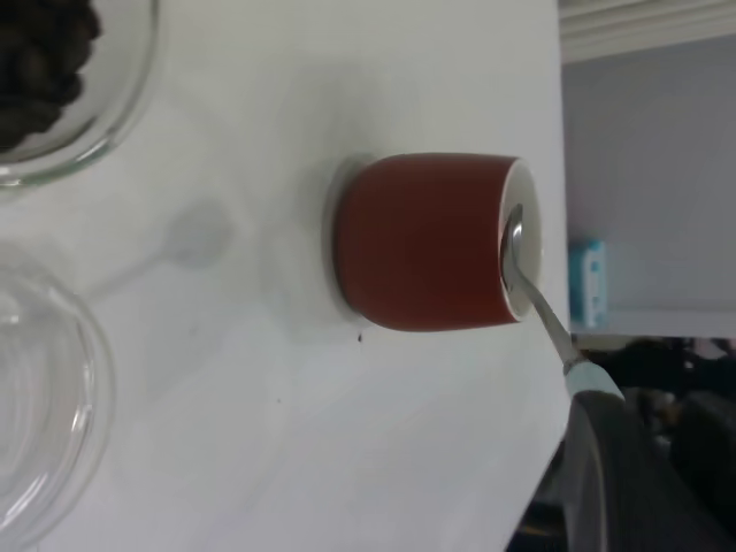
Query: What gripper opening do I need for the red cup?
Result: Somewhere near 11.2 cm.
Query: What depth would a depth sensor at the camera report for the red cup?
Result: The depth is 32.4 cm.
